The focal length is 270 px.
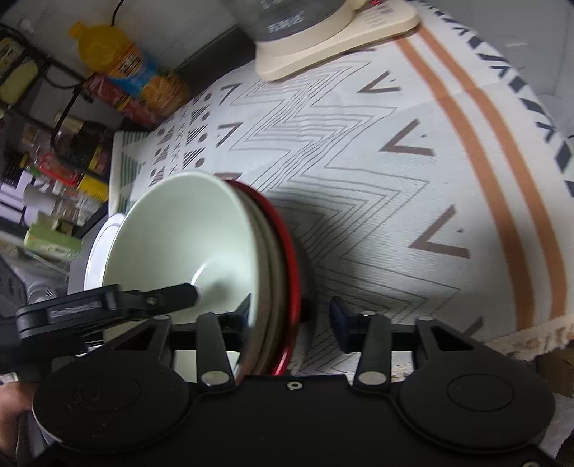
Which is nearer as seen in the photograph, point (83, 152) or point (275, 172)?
point (275, 172)

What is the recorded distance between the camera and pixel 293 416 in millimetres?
46

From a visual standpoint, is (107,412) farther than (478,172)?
No

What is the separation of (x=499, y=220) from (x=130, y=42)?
54.8cm

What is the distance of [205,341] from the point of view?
0.241 ft

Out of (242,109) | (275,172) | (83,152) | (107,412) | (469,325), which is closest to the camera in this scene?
(107,412)

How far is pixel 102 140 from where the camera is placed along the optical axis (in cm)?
41.5

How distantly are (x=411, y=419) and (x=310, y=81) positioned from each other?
0.314 metres

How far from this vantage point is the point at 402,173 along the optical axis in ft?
0.608

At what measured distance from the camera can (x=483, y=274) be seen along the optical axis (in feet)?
0.454

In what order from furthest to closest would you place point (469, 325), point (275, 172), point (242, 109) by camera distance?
point (242, 109)
point (275, 172)
point (469, 325)

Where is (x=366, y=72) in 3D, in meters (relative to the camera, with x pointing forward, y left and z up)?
(0.234, -0.076, 0.171)

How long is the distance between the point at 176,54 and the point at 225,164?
0.327 metres

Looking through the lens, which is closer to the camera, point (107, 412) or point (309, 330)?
point (107, 412)

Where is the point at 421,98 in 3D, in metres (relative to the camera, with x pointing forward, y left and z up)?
(0.193, -0.112, 0.121)

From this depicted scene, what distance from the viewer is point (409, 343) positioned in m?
0.085

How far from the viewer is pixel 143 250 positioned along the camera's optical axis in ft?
0.593

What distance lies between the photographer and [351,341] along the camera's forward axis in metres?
0.093

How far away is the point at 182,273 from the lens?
0.196 meters

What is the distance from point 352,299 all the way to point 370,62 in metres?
0.242

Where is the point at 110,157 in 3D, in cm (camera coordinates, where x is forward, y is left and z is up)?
(41.7, 35.8, 15.5)

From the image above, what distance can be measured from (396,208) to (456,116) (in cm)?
9.7

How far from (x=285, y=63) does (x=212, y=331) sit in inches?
12.11
